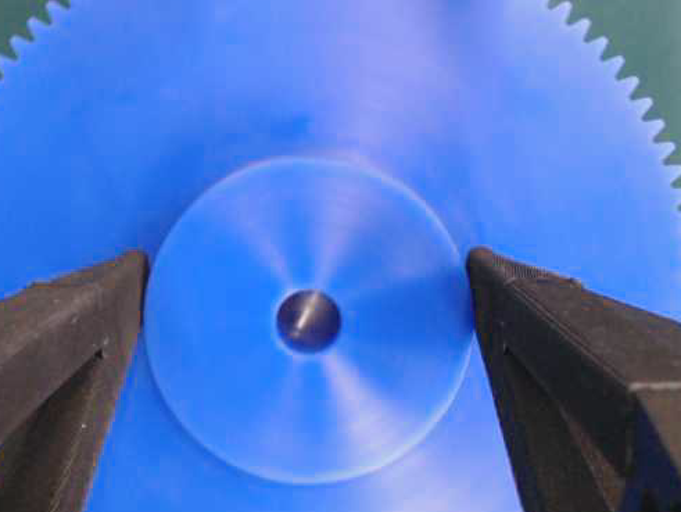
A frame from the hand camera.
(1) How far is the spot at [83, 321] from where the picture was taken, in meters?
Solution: Roughly 0.132 meters from the viewpoint.
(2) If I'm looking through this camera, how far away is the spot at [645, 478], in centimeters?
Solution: 8.9 centimeters, roughly.
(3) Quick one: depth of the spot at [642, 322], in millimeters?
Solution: Around 117 millimeters.
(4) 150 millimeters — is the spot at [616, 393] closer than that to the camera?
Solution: yes
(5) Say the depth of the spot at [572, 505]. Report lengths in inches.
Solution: About 4.9 inches.
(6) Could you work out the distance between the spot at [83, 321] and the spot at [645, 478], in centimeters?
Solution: About 8.3 centimeters, straight-line.
